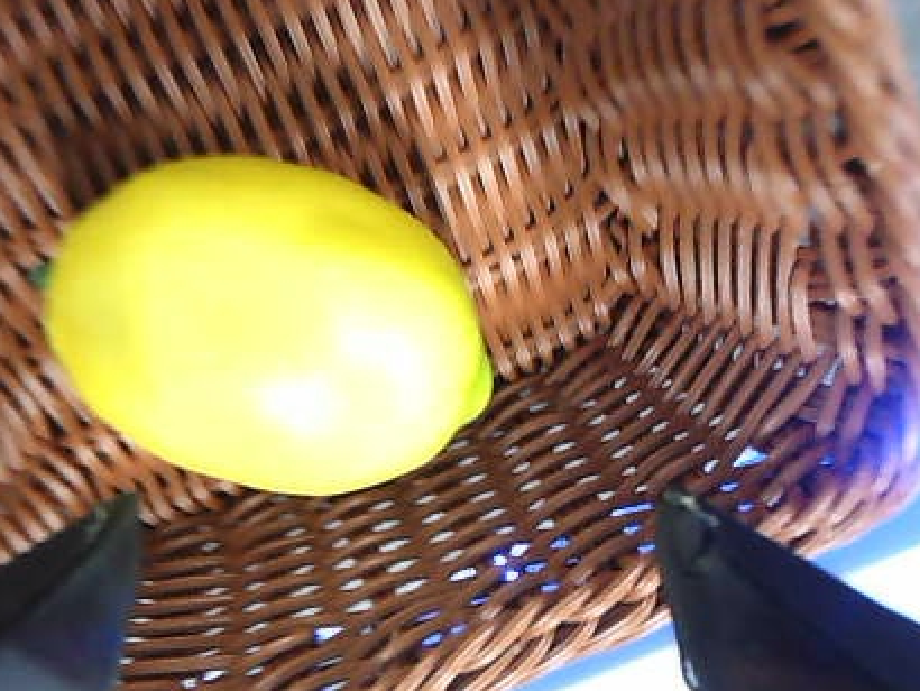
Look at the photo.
Is 2.9 cm more than the distance from the fingertips to the lemon @ [263, 324]?

no

